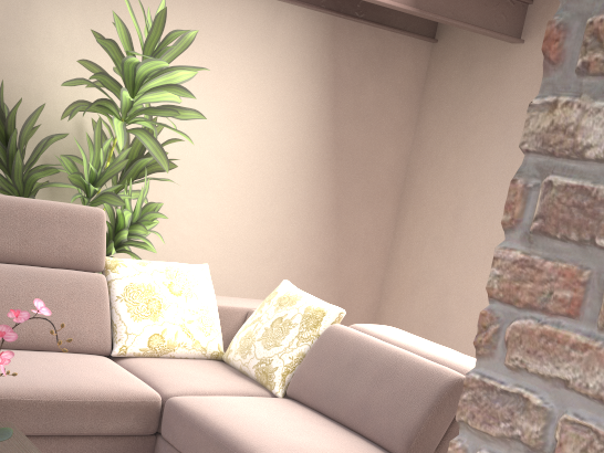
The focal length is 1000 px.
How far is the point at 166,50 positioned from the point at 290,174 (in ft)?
4.88

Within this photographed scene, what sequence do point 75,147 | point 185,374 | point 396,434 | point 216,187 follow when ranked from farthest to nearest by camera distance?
point 216,187, point 75,147, point 185,374, point 396,434

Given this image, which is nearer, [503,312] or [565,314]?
[565,314]

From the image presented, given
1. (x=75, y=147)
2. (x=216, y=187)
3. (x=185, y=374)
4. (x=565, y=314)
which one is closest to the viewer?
(x=565, y=314)

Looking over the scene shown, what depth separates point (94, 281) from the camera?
4.11 meters

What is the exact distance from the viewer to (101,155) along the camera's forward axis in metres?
4.28

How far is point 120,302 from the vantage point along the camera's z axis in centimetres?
412

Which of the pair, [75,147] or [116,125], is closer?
[116,125]

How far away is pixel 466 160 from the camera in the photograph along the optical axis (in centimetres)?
570

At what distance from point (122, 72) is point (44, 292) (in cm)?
103

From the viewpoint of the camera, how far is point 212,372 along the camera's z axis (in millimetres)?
4024

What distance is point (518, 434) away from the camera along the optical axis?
106 cm

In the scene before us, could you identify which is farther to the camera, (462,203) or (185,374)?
(462,203)

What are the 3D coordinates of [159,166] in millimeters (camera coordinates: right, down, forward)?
(-675, -274, 4895)

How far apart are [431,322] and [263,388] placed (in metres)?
2.01

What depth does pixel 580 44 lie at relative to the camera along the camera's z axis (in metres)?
1.09

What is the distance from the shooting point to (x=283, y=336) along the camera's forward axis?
4.02m

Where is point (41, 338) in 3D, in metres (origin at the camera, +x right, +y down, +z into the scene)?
(-1.02, 0.43, 3.88)

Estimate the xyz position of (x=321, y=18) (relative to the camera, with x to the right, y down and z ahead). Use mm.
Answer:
(97, -1071, 5665)

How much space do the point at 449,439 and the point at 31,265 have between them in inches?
71.3

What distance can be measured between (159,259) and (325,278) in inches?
42.2

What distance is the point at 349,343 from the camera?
12.4 feet

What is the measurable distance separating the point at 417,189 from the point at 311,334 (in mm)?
2225
